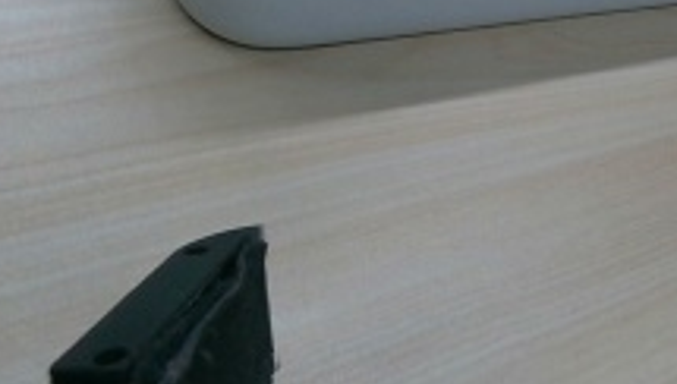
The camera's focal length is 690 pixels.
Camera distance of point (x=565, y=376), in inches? Point (x=565, y=376) sits about 7.3 inches away.
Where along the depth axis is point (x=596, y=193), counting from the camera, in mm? Maybe 231 millimetres.
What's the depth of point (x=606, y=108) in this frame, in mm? Approximately 261 millimetres.
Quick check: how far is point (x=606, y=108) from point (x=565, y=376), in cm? Looks like 12.2 centimetres.
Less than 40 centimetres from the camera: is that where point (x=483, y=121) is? Yes.
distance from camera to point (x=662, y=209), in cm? I'd say 23.4 centimetres.
